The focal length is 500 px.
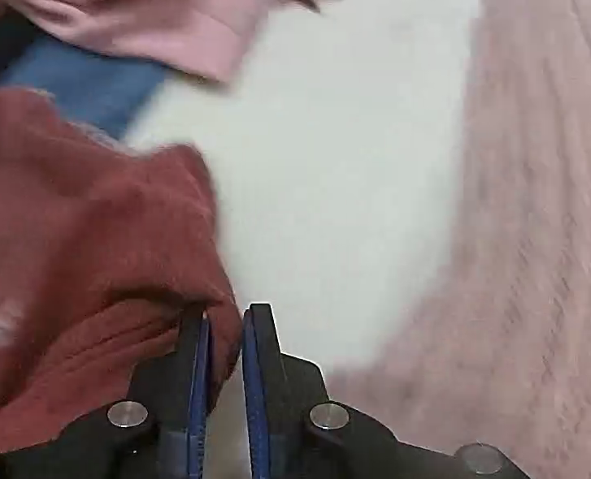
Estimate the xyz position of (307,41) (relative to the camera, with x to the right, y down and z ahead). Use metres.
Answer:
(0.007, -0.089, 0.215)

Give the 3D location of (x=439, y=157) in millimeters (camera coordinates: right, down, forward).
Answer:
(59, -32, 194)

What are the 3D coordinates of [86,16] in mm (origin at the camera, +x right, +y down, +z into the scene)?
(-84, -92, 178)

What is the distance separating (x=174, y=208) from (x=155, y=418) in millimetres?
77

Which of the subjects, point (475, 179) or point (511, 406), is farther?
point (475, 179)

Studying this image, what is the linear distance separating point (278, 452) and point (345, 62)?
0.179 metres

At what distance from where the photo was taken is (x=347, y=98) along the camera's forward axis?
0.203 metres

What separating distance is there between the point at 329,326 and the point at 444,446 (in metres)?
0.060

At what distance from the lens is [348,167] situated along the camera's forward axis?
187mm

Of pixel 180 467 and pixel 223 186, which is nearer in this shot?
pixel 180 467

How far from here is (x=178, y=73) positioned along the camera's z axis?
191 millimetres

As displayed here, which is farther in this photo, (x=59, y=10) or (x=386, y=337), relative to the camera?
(x=59, y=10)

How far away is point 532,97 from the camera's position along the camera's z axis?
157mm

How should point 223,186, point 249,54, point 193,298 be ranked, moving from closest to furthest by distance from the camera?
point 193,298
point 223,186
point 249,54

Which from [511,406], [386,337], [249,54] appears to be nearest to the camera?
[511,406]

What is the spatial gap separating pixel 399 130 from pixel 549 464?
0.469 ft

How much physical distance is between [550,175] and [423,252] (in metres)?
0.056

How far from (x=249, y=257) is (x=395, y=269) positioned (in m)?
0.050

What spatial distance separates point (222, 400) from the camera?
0.141m

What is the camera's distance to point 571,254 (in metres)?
0.115

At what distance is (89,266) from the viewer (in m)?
0.135

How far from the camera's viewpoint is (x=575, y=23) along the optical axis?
0.538ft

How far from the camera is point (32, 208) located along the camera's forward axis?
14.7cm
